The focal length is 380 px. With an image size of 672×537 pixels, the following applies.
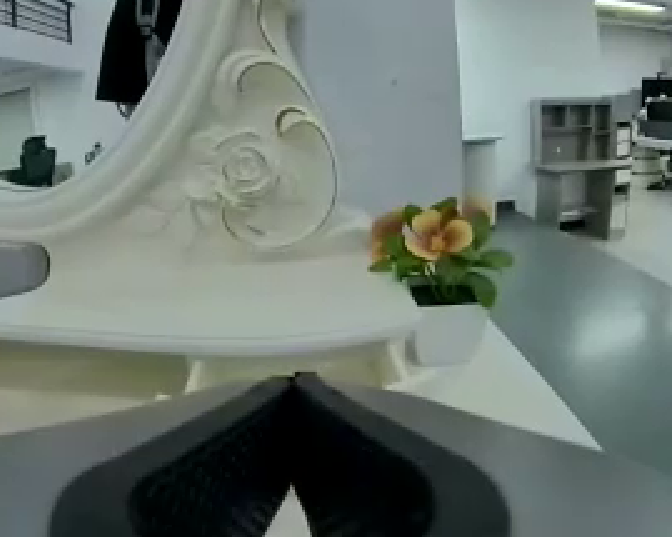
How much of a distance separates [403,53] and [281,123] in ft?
0.482

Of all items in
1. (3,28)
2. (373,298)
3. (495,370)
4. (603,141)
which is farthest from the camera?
(603,141)

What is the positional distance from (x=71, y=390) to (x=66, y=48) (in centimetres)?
427.6

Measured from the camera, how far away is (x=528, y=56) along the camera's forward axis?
297.4cm

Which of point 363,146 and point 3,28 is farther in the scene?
point 3,28

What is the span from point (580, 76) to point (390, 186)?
13.152 ft

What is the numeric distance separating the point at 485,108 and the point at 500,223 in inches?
41.18

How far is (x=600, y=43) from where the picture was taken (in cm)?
320.7

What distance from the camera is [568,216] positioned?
11.193 ft

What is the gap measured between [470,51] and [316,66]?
10.925ft

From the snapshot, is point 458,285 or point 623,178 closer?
point 458,285

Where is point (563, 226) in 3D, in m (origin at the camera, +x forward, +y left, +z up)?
(3.490, -2.248, 0.346)

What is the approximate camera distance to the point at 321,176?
332 mm

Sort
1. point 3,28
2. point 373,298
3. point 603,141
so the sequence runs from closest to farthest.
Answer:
1. point 373,298
2. point 3,28
3. point 603,141

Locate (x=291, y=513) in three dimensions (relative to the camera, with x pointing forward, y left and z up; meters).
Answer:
(0.227, 0.025, -0.156)

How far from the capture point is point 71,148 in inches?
125.27

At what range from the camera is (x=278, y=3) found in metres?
0.268

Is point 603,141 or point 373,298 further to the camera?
point 603,141

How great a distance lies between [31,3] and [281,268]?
4.448 meters

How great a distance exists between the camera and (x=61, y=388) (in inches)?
12.55

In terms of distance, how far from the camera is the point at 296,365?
271mm

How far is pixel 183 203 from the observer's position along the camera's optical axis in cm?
33.5

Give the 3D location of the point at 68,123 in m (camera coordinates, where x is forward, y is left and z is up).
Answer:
(3.095, 2.730, 1.387)
